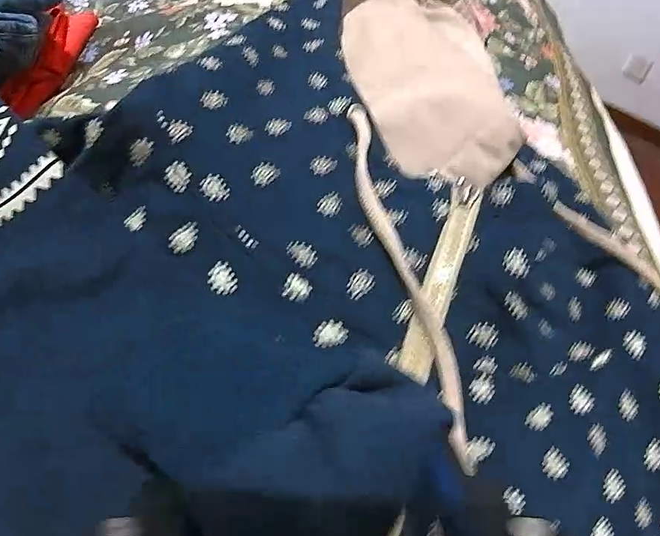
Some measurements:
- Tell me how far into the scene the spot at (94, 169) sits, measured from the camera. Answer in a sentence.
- The distance between the lens and the spot at (94, 169) is 173 millimetres.
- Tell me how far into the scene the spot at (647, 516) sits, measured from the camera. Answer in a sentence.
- The distance between the lens and the spot at (647, 516) is 141 millimetres.
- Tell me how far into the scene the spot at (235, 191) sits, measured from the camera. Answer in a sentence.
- The distance between the lens and the spot at (235, 191) is 182 millimetres.
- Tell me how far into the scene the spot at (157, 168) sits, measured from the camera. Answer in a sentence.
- The distance between the lens and the spot at (157, 168) is 175 millimetres.
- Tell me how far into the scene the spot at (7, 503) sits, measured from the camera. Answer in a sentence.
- The distance between the lens and the spot at (7, 503) is 99 millimetres.
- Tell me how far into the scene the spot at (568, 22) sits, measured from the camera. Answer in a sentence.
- The distance between the lens and the spot at (568, 22) is 1143 millimetres.
